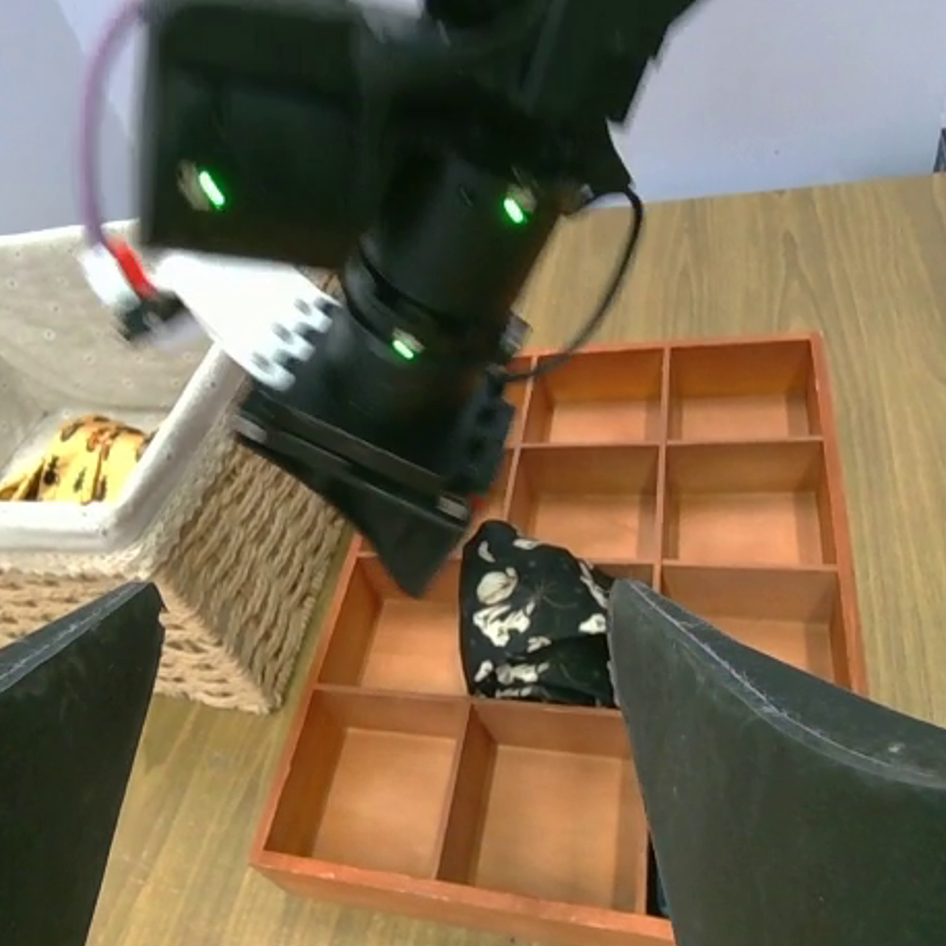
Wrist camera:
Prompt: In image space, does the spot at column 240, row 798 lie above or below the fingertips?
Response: below

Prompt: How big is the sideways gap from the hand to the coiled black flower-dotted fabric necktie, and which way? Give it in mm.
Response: 61 mm right

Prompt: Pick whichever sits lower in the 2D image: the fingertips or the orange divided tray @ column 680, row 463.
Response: the fingertips

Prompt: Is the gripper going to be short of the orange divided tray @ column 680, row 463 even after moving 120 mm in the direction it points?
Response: yes

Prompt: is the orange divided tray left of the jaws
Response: no

